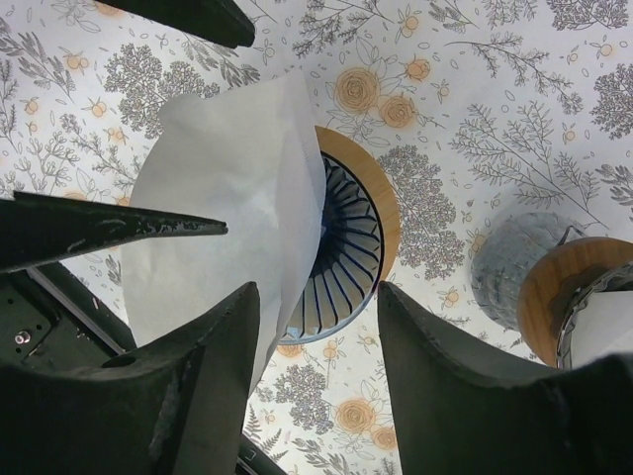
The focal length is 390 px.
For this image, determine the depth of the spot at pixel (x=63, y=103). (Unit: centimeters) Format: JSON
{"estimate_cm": 37.0}
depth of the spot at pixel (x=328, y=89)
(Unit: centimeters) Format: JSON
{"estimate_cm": 34.7}
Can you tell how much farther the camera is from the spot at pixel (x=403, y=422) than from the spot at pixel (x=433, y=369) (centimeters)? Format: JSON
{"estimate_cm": 3.0}
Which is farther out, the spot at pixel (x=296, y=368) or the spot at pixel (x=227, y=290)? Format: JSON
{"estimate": "spot at pixel (x=296, y=368)"}
